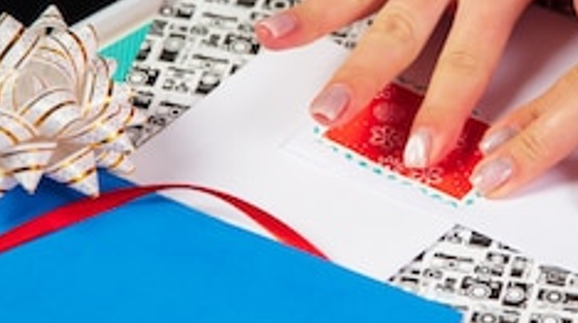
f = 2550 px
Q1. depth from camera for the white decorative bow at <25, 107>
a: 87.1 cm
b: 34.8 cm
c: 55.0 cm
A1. a

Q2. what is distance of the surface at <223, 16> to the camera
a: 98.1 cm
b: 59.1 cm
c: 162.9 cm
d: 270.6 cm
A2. a

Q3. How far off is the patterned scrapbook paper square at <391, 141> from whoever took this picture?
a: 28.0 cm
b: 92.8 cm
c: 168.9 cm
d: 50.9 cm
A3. b

